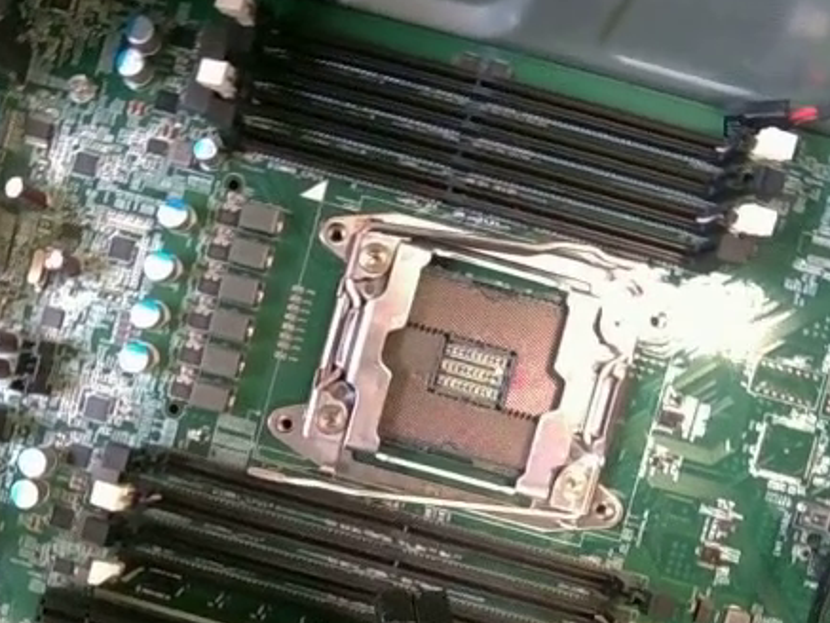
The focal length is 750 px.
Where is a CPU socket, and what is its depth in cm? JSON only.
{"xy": [464, 375], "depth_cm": 21.0}
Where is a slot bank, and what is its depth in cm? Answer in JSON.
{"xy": [378, 549], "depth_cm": 20.9}
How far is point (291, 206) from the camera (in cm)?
21.2
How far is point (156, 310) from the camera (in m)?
0.205
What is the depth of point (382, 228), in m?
0.208
